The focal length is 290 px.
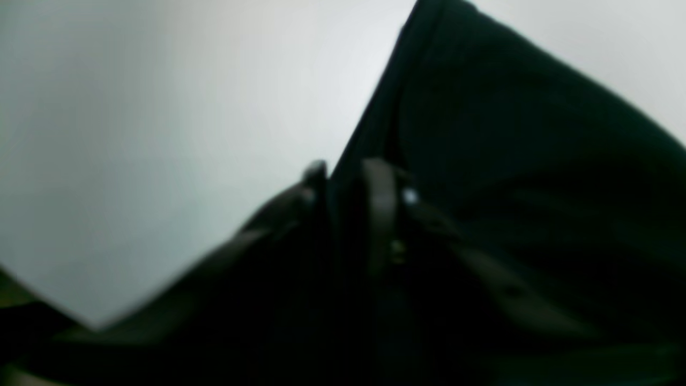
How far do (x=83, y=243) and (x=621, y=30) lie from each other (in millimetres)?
306

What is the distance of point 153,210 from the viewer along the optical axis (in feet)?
0.489

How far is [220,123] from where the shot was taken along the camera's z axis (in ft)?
0.494

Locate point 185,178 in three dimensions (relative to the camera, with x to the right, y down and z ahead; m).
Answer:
(-0.085, -0.009, 0.150)

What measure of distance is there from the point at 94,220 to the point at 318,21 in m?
0.153

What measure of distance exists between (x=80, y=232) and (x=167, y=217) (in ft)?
0.145

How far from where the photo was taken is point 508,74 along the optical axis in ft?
0.495

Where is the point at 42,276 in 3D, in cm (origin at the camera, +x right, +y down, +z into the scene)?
(-15.6, 4.1, 14.5)

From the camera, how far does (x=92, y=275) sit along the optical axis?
0.146 m

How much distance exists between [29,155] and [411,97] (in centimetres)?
19.6

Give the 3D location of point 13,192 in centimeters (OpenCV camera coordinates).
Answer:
(-17.1, -0.2, 14.4)

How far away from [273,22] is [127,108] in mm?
86

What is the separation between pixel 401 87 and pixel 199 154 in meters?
0.109

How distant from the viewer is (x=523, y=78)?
151mm

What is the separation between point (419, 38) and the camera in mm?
148

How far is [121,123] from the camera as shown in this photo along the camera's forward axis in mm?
147

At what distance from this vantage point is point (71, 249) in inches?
5.75

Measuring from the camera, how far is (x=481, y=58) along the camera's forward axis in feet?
0.485
